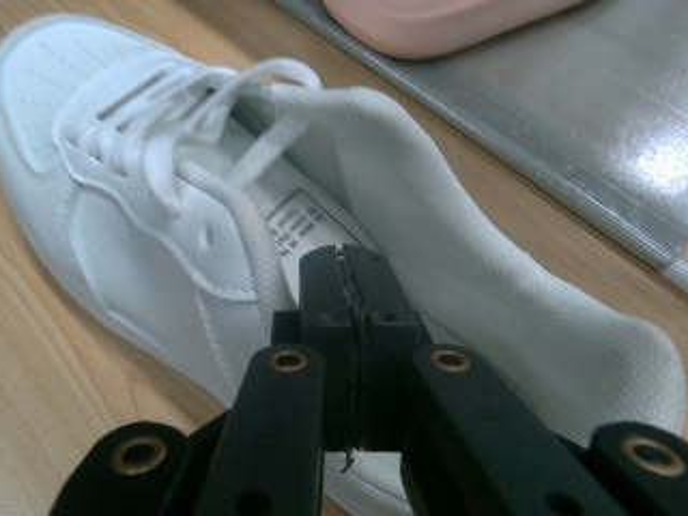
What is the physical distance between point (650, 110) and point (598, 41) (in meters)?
0.057

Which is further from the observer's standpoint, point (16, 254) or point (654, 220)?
point (654, 220)

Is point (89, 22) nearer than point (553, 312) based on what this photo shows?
No

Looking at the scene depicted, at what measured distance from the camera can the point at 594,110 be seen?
0.885 feet

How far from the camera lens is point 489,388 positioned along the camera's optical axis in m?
0.064

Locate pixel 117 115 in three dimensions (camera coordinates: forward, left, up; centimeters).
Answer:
(14.6, 7.4, 4.7)

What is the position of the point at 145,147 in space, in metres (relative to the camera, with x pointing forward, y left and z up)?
(0.125, 0.055, 0.031)

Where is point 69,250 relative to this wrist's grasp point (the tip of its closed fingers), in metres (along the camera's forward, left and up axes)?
(0.041, 0.093, 0.009)

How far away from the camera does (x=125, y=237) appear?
0.132 m

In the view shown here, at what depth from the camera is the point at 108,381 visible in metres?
0.179

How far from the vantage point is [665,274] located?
22.2 cm

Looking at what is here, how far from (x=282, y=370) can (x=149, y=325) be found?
0.312 ft

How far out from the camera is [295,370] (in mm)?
66

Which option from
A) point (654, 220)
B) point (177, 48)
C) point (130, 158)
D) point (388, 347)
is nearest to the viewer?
point (388, 347)

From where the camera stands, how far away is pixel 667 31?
306 millimetres

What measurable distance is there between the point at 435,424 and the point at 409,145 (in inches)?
2.50

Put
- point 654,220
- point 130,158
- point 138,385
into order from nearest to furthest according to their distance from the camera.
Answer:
point 130,158, point 138,385, point 654,220

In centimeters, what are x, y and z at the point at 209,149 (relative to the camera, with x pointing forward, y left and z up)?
(13.3, 3.9, 3.2)

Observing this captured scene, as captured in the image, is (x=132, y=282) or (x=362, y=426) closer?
(x=362, y=426)

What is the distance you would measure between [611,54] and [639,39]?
2.6cm

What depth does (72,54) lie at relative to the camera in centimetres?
17.4

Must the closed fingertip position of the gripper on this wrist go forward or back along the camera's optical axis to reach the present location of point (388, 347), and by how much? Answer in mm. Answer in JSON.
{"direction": "back", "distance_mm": 38}

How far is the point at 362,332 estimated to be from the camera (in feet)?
0.256

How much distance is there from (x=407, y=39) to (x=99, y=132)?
17.6 centimetres

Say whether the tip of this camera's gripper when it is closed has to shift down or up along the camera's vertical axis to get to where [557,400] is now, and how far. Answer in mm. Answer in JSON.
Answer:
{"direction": "down", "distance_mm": 26}

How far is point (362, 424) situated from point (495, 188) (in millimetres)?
193

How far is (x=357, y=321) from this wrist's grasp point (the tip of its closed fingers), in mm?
34
